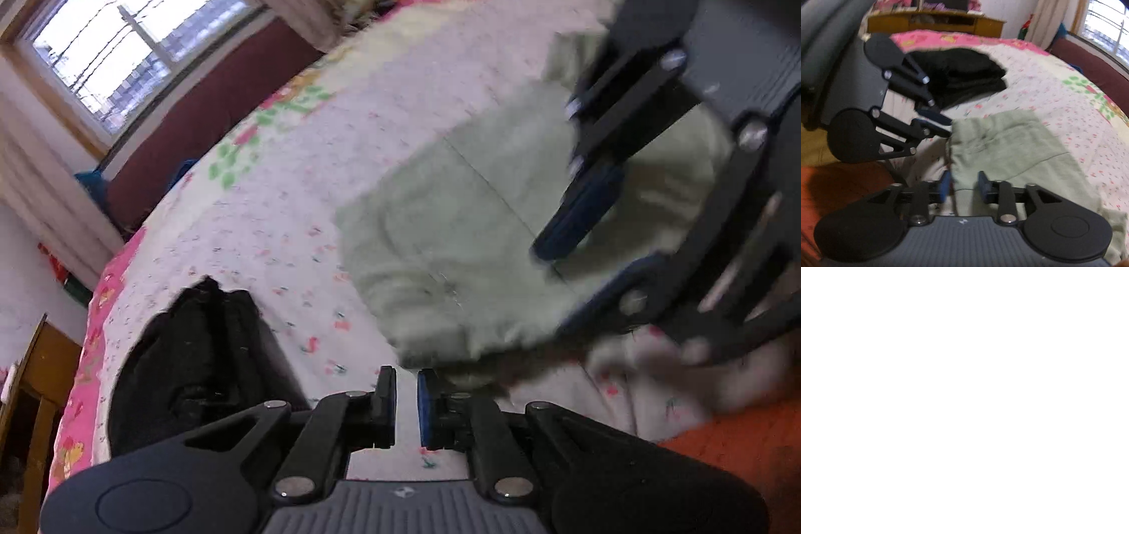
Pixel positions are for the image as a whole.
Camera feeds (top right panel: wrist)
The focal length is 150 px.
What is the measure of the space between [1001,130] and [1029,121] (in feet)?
0.174

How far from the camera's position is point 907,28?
37.06 inches

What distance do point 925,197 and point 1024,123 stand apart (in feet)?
0.631

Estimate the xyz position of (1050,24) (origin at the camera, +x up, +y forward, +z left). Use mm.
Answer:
(1653, 1500, -1290)

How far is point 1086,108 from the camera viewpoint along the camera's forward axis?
0.396 m

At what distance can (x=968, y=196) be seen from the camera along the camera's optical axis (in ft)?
0.454

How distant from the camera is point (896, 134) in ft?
0.437

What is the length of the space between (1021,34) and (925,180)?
2636mm

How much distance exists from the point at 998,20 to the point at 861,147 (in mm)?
1708

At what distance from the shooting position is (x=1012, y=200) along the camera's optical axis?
0.229 feet

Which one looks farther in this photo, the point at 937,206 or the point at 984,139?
the point at 984,139

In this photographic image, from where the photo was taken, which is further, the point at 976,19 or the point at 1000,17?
the point at 1000,17

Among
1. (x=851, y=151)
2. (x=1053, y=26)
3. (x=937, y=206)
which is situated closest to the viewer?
(x=851, y=151)

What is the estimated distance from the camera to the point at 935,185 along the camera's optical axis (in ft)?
0.305

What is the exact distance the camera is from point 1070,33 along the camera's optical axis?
143.9 cm

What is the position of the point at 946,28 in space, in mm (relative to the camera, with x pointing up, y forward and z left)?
(947, 1088, 134)

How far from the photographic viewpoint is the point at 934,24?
3.330 ft

